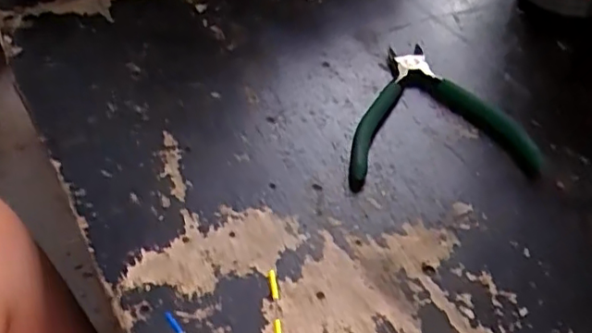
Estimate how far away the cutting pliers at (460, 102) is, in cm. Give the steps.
Edge pixels: (349, 161), (542, 161)
True size across the line of sight ~ 14.2 cm
Size in the image = 542 - 349 = 193 px
Focal length ~ 610 px
Distance from the camera = focal length * true size / size in the image = 610 * 14.2 / 193 = 44.9 cm
